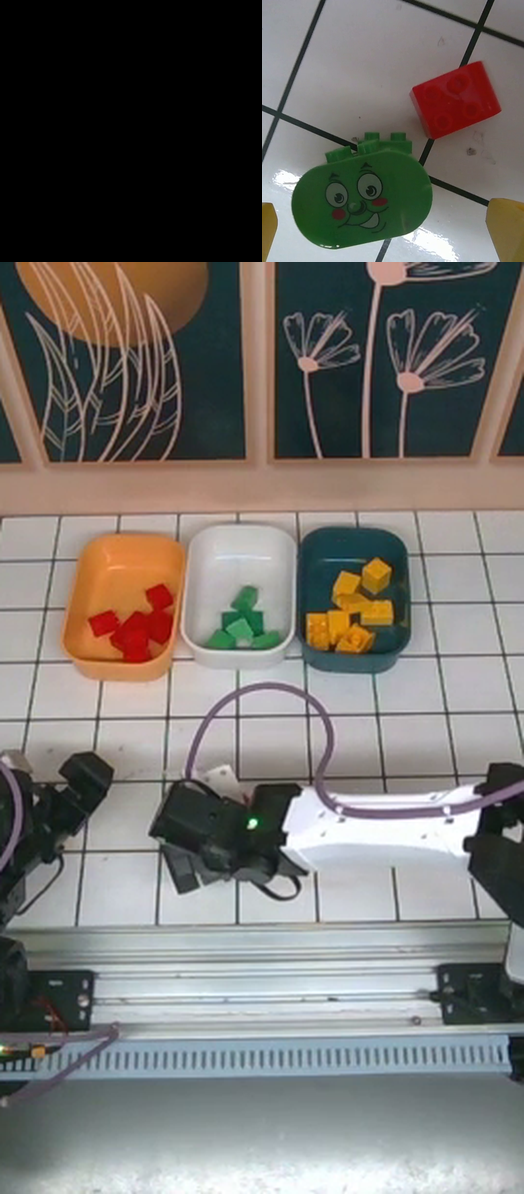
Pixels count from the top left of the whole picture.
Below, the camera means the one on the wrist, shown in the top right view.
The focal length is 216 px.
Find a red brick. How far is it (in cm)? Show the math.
Position in the image: (456, 106)
Endpoints: (444, 74), (465, 126)
Size in pixels = √((465 - 444)² + (126 - 74)²) = 56 px
Real size ≈ 3.1 cm
Distance = focal length · real size / size in pixels = 216 · 3.1 / 56 = 12.0 cm
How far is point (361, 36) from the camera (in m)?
0.139
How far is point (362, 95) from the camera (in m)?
0.140
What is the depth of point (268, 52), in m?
0.143
